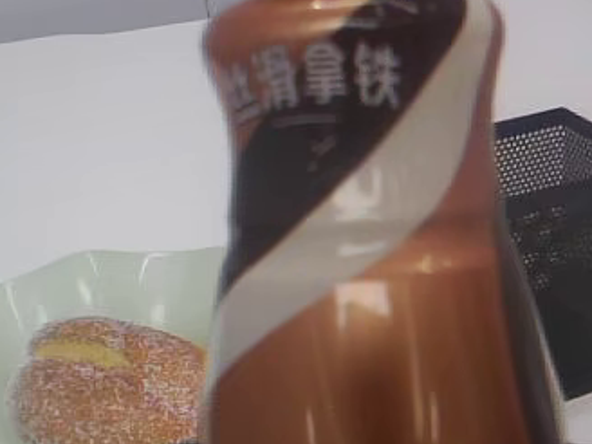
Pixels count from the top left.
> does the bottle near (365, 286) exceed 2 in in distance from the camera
Yes
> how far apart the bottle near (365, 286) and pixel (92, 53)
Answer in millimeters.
~904 mm
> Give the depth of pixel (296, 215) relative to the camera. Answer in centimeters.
Maybe 10.0 cm.
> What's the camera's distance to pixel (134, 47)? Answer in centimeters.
The camera is 95.9 cm from pixel (134, 47).
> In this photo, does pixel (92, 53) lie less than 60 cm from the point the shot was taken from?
No
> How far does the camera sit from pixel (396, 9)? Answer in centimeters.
9.7 cm.
